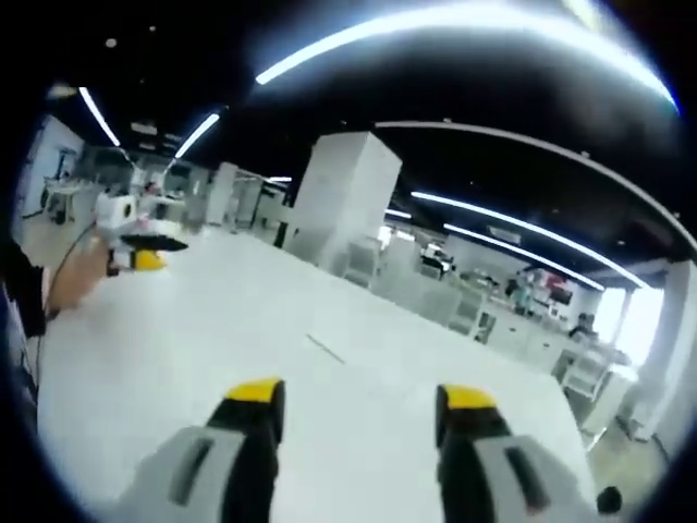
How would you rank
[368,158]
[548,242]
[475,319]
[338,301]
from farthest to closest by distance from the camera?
[548,242] → [368,158] → [475,319] → [338,301]

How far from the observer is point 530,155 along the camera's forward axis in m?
2.279

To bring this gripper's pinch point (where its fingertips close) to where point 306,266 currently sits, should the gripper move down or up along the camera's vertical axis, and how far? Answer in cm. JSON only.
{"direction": "up", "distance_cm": 11.7}

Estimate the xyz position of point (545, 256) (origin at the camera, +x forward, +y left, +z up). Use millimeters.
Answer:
(3821, -4217, 480)

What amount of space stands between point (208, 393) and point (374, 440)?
22.8 cm

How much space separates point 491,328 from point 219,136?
5503 mm

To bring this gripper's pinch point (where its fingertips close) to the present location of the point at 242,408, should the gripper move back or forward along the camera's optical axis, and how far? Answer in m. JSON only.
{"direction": "back", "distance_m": 0.056}

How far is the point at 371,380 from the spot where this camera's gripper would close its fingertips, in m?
0.292

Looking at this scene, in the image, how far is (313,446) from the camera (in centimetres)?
21.4

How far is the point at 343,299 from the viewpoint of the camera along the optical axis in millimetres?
829

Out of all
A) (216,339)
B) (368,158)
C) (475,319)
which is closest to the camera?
(216,339)

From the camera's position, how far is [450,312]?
1.025 m

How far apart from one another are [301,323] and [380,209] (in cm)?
279.1

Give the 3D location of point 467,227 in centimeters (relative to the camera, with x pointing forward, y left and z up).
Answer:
(468.1, -253.0, 115.4)

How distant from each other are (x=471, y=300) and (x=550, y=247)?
398.8 centimetres

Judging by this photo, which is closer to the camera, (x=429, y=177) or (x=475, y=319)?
(x=475, y=319)

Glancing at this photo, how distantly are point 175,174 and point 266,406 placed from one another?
616.5cm

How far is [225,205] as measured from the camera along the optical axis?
15.606ft

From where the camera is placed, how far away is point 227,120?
113.23 inches

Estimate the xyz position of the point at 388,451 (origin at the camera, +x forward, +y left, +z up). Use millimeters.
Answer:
(231, -41, -223)

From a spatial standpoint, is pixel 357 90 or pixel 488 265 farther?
pixel 488 265

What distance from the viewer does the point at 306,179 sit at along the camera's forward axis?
115.19 inches

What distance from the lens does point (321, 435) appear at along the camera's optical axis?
0.236 metres

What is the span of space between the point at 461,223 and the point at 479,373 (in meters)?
4.903

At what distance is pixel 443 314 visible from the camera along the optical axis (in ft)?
3.438

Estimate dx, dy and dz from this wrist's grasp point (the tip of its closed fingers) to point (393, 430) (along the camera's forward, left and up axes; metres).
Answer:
(0.144, -0.042, -0.163)
